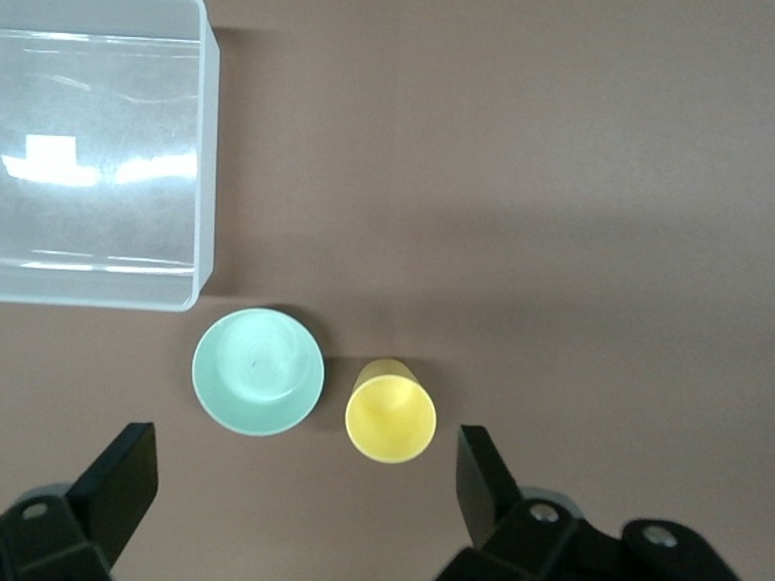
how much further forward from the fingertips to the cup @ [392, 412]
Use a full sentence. The forward offset of the cup @ [392, 412] from the gripper's fingertips along the tool axis is 339 millimeters.
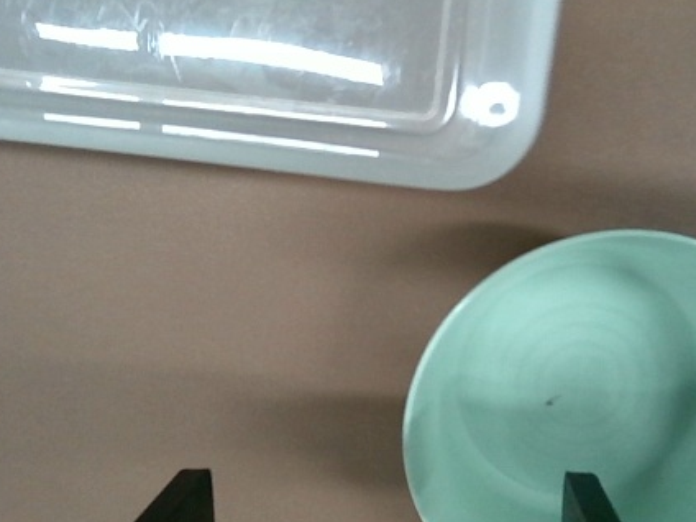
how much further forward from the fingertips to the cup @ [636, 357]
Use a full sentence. The forward offset of the cup @ [636, 357] from the gripper's fingertips along the tool axis is 55 millimeters.
